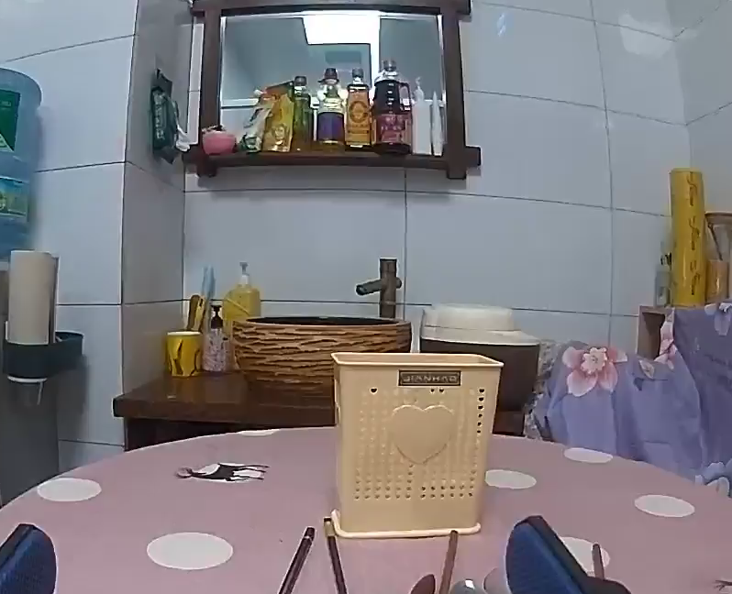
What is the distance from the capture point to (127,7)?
3.489 ft

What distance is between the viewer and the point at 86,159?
1.06m

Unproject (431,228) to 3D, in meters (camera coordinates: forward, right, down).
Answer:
(1.489, 0.176, -0.182)

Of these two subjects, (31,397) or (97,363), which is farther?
(97,363)

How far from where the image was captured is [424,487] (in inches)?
18.29

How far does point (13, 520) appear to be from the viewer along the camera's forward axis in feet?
1.35

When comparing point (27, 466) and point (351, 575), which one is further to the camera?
point (27, 466)

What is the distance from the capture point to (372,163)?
4.701 feet

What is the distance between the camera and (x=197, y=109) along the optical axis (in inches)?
57.36

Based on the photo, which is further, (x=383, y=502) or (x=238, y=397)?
(x=238, y=397)

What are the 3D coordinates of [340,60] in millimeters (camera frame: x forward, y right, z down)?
(1495, -52, -669)

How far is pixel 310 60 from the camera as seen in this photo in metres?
1.49

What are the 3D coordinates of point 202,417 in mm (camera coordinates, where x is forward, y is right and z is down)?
(1007, -306, 225)

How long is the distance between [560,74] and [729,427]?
104.8 cm

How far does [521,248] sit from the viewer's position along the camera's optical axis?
1.50 meters

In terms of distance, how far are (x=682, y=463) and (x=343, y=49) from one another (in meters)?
1.33

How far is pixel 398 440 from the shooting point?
0.46 metres

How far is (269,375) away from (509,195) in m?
0.83

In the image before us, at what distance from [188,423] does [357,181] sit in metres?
0.78

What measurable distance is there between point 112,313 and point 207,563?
31.86 inches

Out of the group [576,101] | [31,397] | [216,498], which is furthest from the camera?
[576,101]

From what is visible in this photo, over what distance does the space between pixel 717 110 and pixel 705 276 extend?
1.614 feet

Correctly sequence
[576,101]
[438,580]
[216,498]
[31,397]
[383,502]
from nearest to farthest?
[438,580], [383,502], [216,498], [31,397], [576,101]
